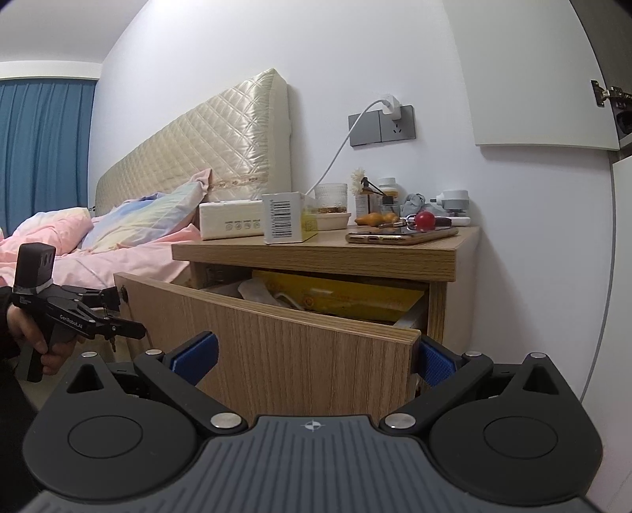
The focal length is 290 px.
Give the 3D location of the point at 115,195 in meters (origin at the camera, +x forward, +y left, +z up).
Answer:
(1.359, 1.113, 0.390)

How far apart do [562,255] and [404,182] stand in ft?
1.334

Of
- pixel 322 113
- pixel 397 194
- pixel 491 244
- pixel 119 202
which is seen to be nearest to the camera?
pixel 491 244

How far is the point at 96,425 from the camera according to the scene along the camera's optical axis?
0.045 metres

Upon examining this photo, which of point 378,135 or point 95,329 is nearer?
point 95,329

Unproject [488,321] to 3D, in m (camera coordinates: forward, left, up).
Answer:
(0.586, -0.398, -0.130)

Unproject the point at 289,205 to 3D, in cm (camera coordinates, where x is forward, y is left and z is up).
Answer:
(29.4, 2.5, 5.9)

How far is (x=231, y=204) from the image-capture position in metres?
0.444

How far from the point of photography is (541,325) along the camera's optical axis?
50.7 centimetres

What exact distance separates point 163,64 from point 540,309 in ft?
6.176

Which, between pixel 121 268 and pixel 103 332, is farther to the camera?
pixel 121 268

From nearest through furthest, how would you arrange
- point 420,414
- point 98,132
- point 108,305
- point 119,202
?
point 420,414
point 108,305
point 119,202
point 98,132

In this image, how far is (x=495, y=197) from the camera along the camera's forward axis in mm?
537

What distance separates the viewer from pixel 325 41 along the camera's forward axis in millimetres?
679

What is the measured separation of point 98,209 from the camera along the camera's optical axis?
1608 millimetres

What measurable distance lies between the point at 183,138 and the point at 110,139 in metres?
1.526

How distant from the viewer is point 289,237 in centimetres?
29.9

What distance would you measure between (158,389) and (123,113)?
7.282 ft

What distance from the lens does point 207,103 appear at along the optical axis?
2.739 feet

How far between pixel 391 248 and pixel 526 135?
19.76 inches

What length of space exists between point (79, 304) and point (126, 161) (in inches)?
53.64

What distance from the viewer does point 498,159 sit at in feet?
1.691

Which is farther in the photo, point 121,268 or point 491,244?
point 491,244
